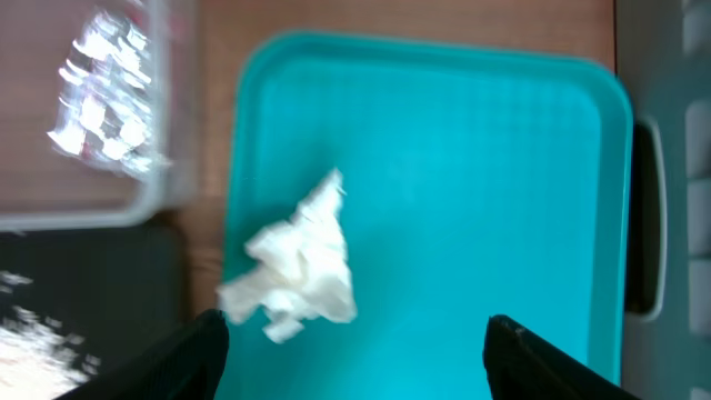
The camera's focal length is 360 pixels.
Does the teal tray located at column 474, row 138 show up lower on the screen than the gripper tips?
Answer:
no
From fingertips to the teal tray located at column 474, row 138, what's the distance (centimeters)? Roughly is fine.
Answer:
23
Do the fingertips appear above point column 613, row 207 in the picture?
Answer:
no
